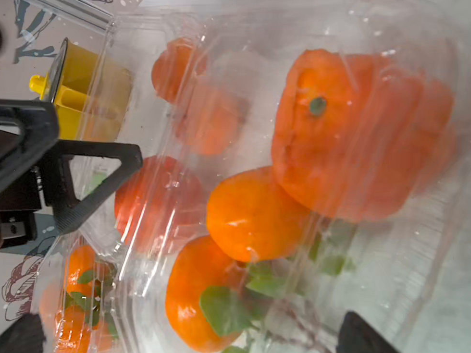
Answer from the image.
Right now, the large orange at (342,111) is 102mm from the gripper tips.
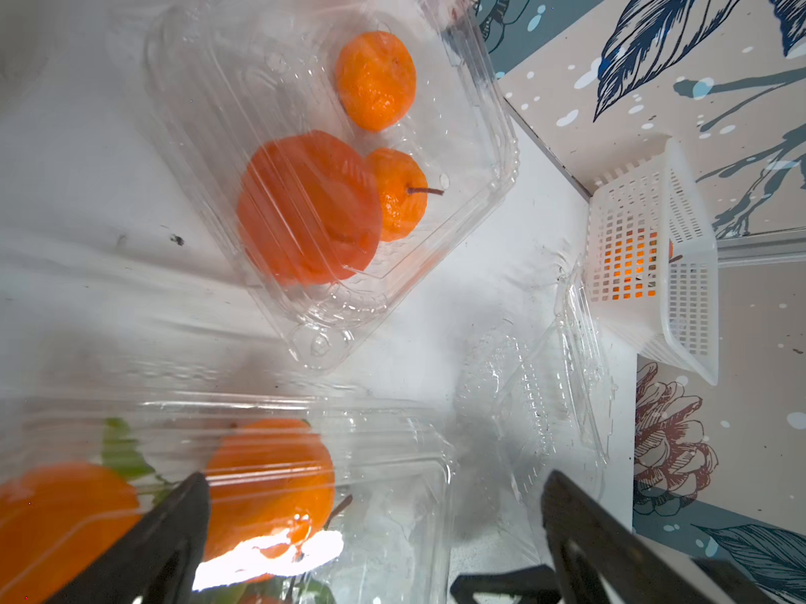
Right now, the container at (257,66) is 230mm from the gripper tips.
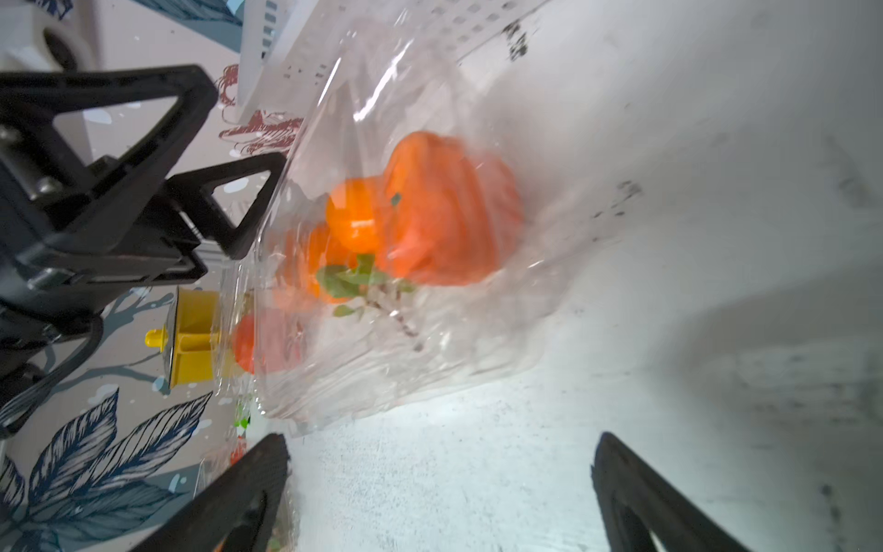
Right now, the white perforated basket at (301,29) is 225mm from the gripper tips.
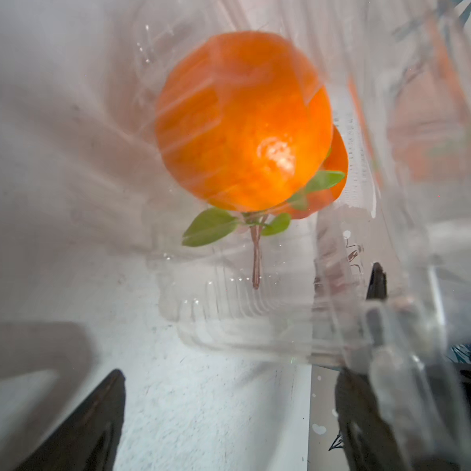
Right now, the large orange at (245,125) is 82mm from the gripper tips.
